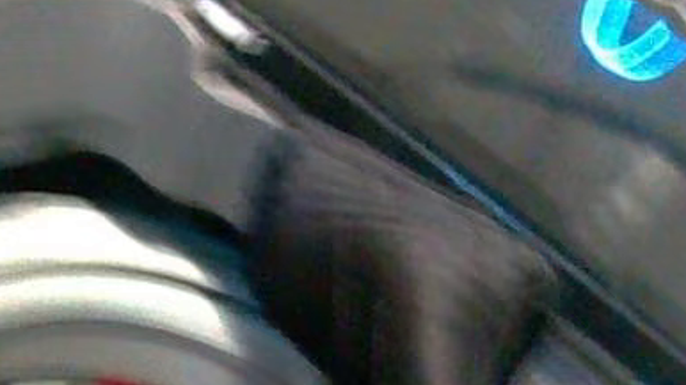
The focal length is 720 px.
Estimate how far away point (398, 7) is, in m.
0.369
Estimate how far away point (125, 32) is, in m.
0.334
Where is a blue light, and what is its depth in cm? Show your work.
Pixel: (628, 32)
Edge pixels: (582, 7), (670, 70)
Apparent size = sqrt((670 - 582)**2 + (70 - 7)**2) = 108 px
True size ~ 5.0 cm
Depth = focal length * true size / apparent size = 720 * 5.0 / 108 = 33.3 cm
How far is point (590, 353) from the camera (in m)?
0.348
